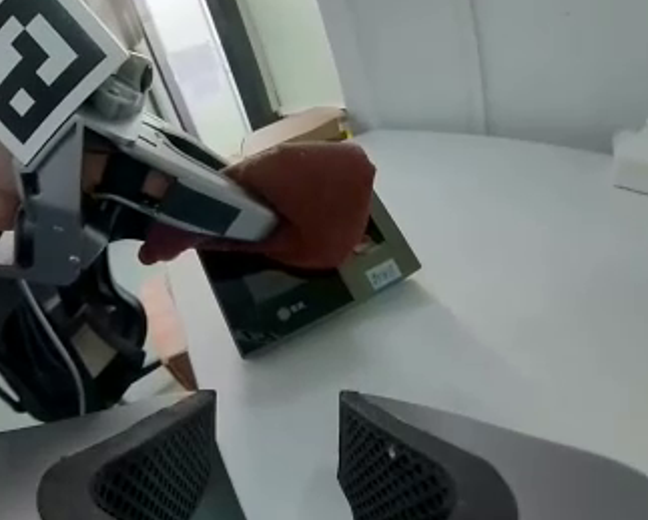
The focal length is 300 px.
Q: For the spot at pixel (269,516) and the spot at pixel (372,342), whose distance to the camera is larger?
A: spot at pixel (372,342)
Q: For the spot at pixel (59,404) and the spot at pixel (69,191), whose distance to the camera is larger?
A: spot at pixel (59,404)
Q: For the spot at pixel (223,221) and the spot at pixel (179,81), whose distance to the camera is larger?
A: spot at pixel (179,81)
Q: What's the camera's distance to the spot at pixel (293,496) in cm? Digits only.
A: 13.9
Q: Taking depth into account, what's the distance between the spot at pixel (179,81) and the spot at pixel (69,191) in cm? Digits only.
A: 318.1
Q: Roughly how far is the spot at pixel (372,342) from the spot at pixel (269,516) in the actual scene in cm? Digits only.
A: 13.1
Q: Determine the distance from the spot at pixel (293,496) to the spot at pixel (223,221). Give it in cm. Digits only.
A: 15.5
